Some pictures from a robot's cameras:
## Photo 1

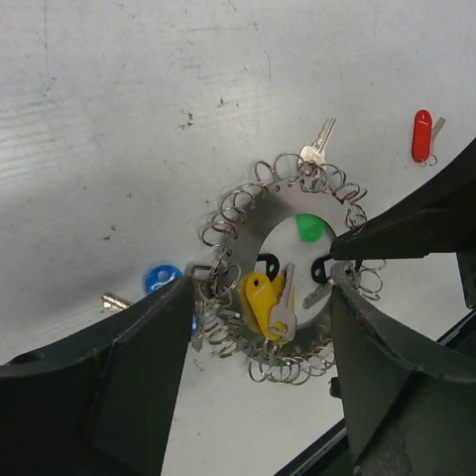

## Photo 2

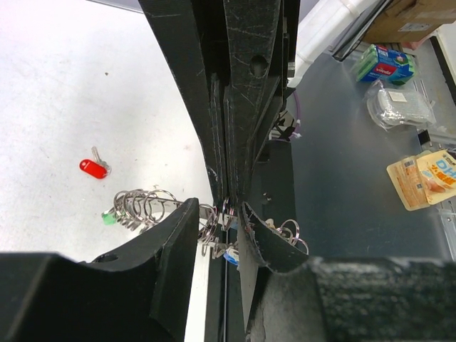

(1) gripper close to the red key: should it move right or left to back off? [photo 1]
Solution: left
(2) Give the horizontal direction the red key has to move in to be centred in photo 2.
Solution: right
